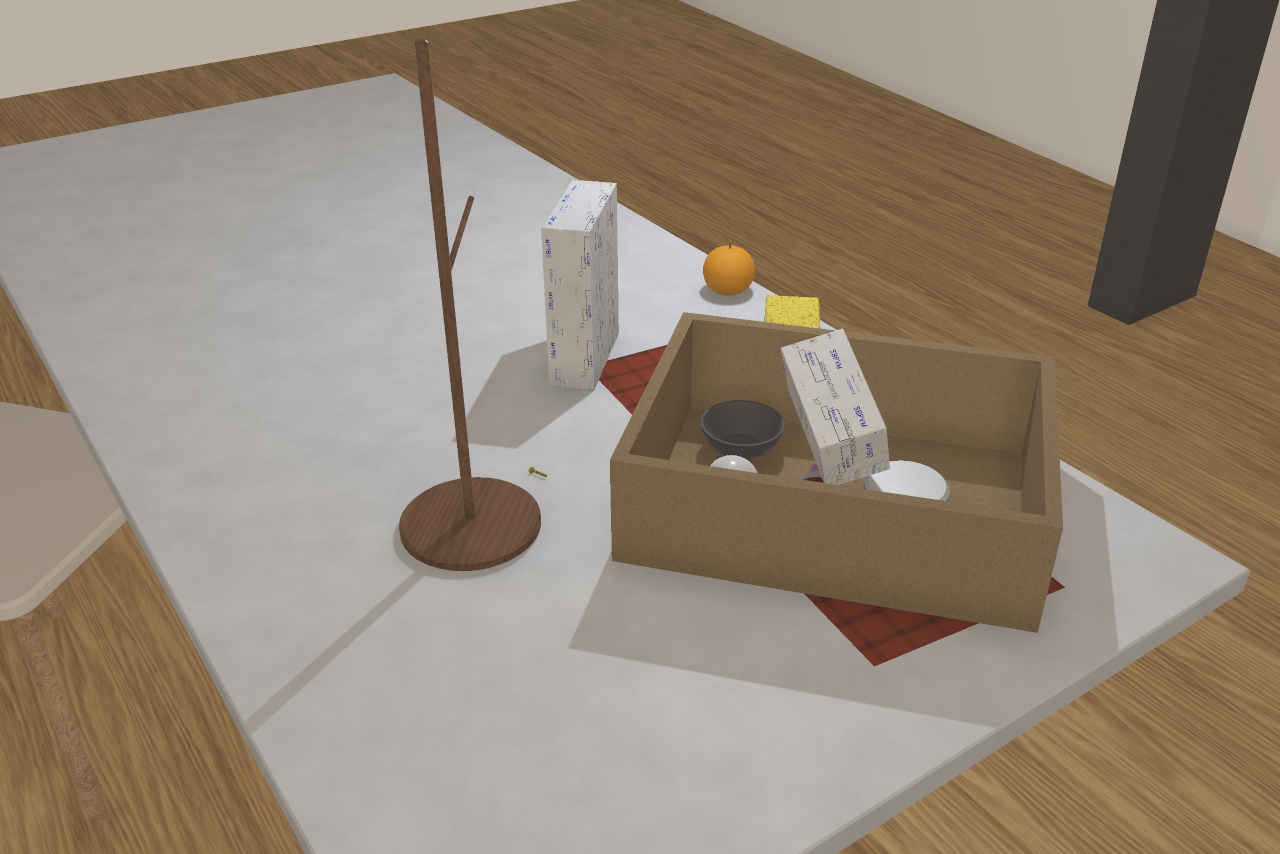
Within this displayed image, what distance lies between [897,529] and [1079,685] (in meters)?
0.205

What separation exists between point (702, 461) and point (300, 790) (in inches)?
21.80

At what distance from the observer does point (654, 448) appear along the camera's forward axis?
1.219 meters

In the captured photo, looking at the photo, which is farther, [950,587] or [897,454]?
[897,454]

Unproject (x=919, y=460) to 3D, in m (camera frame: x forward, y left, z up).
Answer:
(1.300, -0.304, -0.036)

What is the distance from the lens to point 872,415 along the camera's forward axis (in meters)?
1.126

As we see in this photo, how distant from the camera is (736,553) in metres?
1.119

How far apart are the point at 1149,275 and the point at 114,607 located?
8.469ft

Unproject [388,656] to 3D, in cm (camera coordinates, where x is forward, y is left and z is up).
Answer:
(105.6, 22.3, -20.3)

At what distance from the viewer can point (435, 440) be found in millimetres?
1342

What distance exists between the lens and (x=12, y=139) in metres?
4.392

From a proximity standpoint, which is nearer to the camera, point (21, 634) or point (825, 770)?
point (825, 770)

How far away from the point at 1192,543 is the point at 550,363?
721 millimetres

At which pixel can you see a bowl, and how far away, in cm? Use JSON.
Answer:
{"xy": [742, 428], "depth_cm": 134.0}

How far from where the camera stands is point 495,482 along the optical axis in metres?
1.250

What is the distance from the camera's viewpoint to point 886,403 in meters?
1.320

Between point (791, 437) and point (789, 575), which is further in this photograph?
point (791, 437)

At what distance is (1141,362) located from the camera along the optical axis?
3.010 metres
